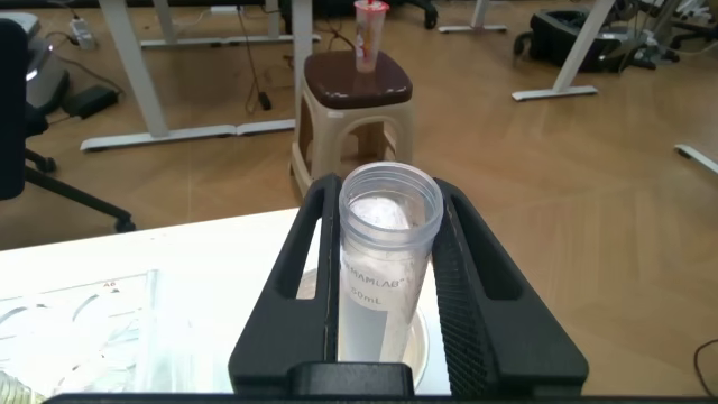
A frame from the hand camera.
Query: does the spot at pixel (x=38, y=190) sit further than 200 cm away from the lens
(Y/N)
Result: N.
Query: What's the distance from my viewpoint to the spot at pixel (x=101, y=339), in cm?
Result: 17.8 cm.
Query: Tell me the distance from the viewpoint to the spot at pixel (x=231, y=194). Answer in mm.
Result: 1334 mm.
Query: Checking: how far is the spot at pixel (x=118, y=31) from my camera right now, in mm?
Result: 1159 mm.
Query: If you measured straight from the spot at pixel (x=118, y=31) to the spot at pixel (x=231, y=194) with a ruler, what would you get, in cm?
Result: 62.8 cm.
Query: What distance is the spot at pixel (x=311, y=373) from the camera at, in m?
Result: 0.067 m.
